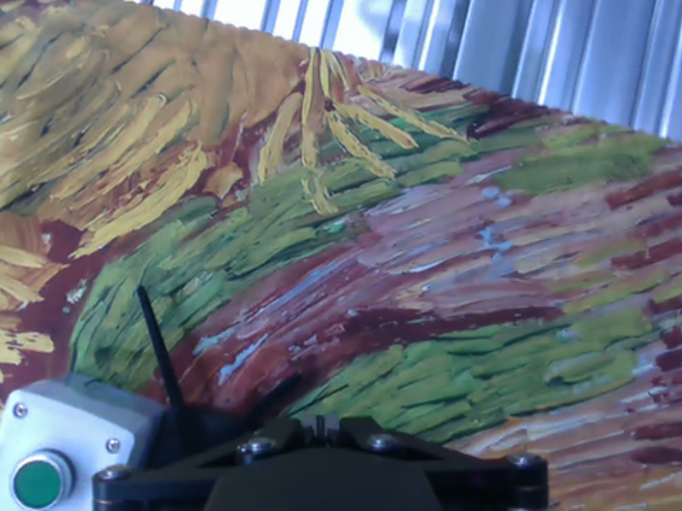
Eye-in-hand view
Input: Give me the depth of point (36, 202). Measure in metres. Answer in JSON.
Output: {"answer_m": 0.407}
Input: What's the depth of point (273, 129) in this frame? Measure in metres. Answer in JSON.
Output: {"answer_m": 0.413}
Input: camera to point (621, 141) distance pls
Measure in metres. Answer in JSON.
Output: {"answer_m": 0.414}
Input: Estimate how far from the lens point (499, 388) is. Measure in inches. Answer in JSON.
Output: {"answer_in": 16.0}
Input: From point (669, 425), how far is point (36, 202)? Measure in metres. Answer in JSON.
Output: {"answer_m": 0.423}
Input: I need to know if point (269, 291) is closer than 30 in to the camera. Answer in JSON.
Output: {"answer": true}
